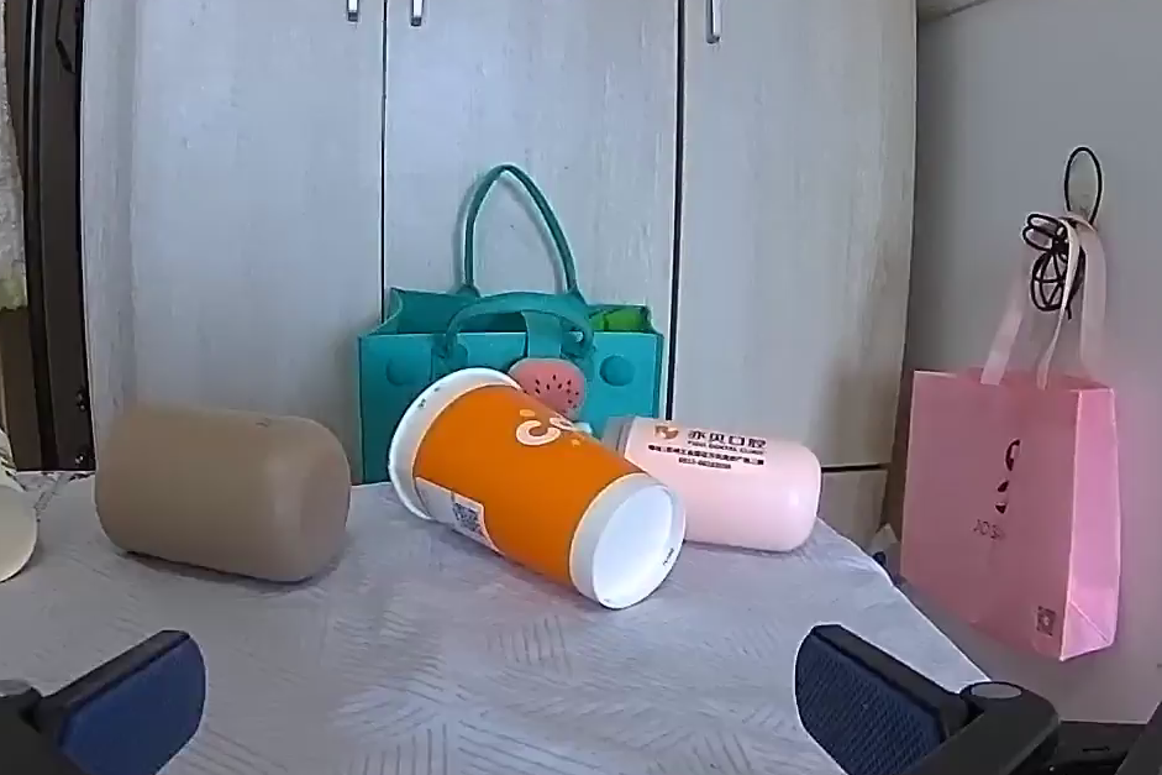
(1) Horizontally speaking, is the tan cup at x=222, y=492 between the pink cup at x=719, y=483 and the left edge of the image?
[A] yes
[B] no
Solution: A
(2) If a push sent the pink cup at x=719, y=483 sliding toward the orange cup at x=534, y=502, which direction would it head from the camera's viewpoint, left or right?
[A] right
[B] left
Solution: B
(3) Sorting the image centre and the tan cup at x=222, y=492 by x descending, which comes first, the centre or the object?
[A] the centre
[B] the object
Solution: A
